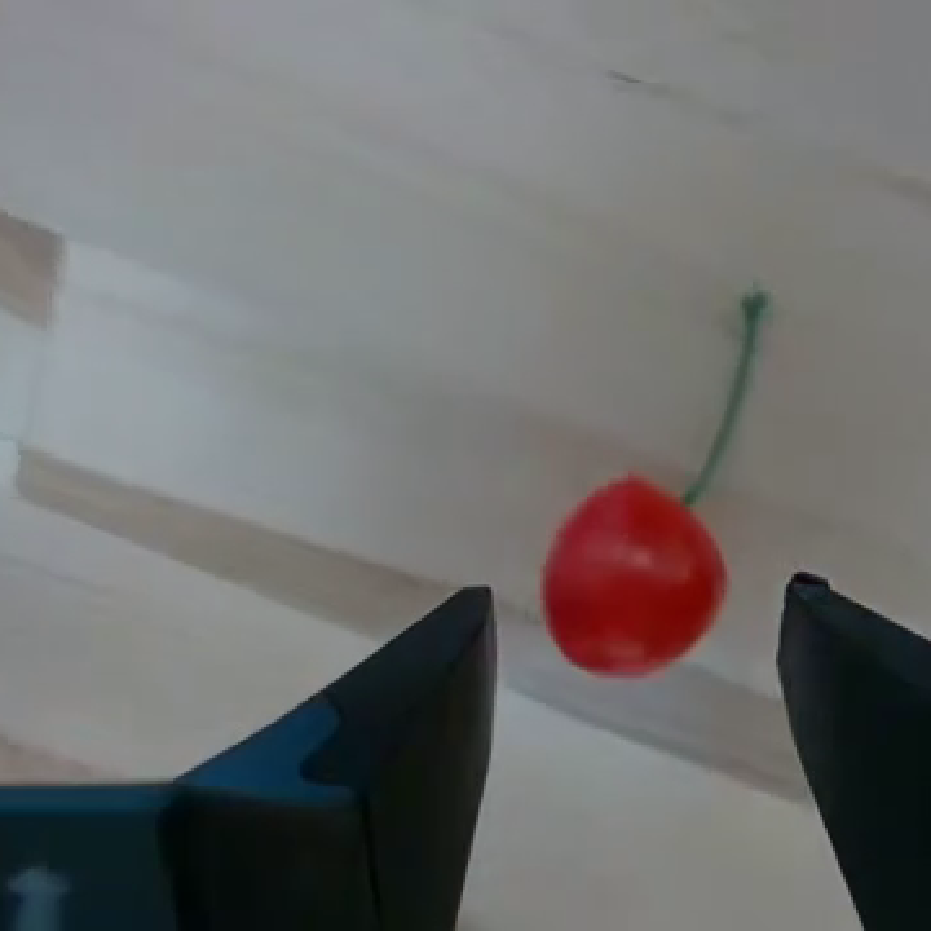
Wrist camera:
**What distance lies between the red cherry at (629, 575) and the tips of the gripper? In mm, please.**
7 millimetres

